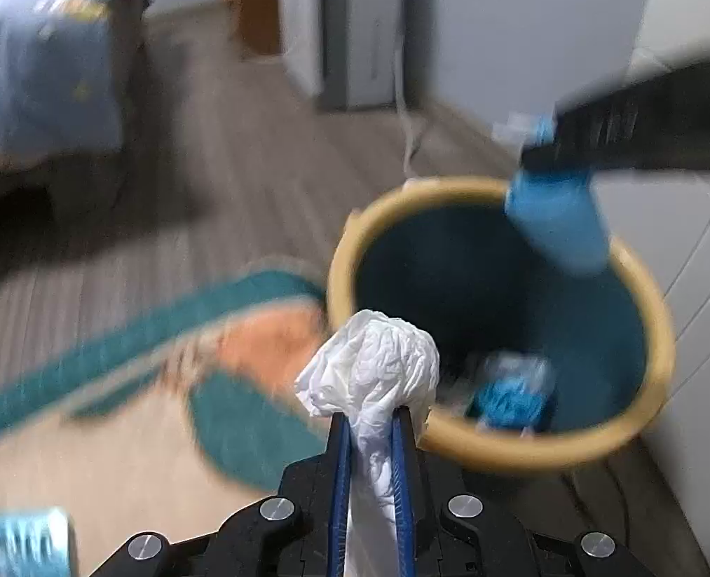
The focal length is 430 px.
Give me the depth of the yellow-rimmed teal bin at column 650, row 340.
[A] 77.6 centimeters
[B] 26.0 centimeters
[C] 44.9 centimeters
[B]

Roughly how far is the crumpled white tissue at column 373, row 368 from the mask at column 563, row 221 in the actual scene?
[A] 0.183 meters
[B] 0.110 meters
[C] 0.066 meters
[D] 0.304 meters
[B]

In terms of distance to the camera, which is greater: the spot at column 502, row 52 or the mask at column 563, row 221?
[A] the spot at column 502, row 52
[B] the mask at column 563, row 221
[A]

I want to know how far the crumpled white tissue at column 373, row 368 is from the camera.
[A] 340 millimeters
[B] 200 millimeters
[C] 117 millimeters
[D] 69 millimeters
[C]

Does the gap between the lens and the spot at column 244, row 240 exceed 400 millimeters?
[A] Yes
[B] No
[A]

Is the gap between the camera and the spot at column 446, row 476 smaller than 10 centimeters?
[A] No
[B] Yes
[B]

